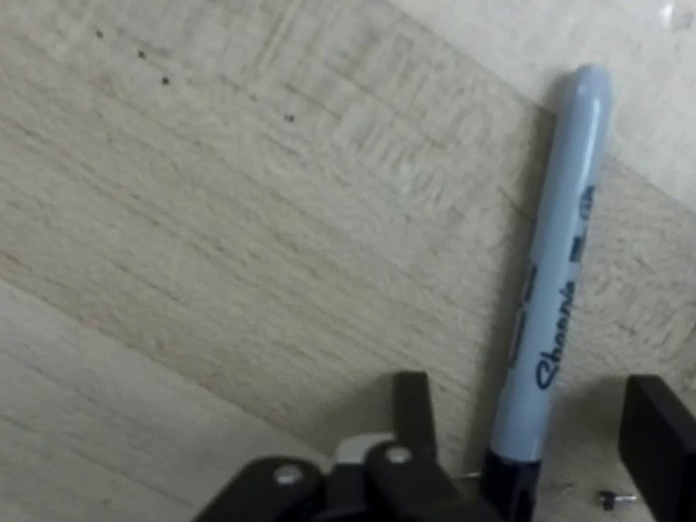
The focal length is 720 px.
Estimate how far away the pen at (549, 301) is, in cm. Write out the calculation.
Physical span ≈ 1.1 cm
Opposite edges: (522, 296), (572, 305)
Span in the image = √((572 - 522)² + (305 - 296)²) = 51 px
Distance from the camera = focal length × physical span / span in the image = 720 × 1.1 / 51 = 15.5 cm
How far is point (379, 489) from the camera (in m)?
0.117
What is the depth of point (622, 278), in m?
0.169
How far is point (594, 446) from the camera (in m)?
0.178
